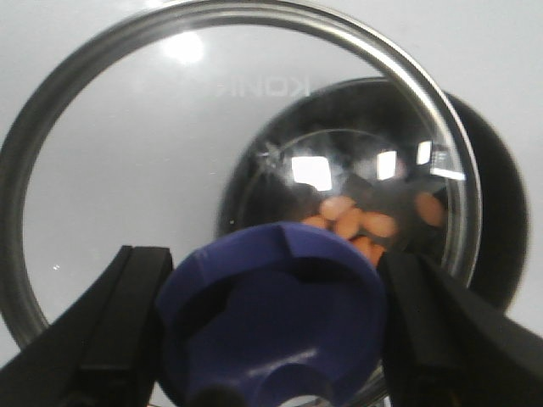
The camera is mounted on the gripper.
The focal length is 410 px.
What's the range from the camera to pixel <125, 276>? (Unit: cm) 9.6 cm.
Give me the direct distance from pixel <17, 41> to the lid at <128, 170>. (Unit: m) 0.124 m.
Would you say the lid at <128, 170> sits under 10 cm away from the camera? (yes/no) No.
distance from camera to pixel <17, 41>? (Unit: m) 0.305 m.
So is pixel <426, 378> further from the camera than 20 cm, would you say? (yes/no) No.
